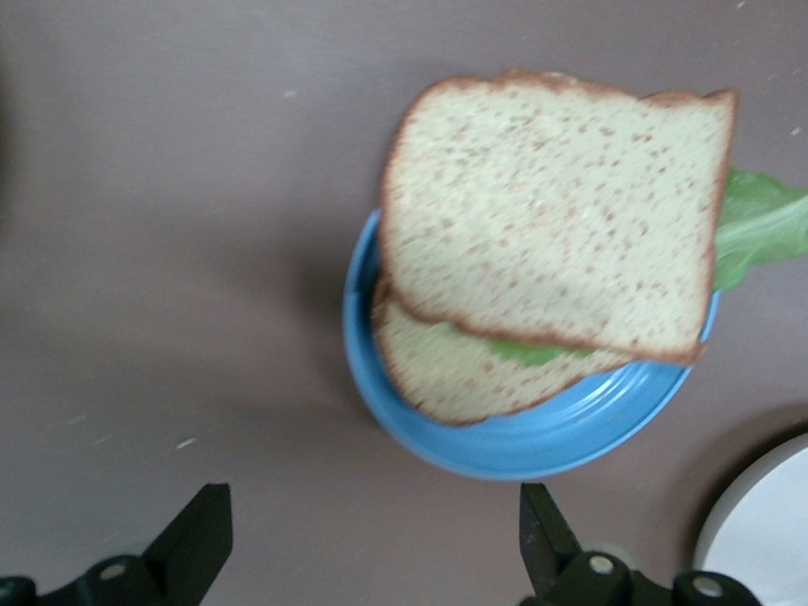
the toast slice seen at (x=551, y=201) width, estimated: 15.7 centimeters
viewer distance to the plate seen at (x=557, y=436): 28.9 centimeters
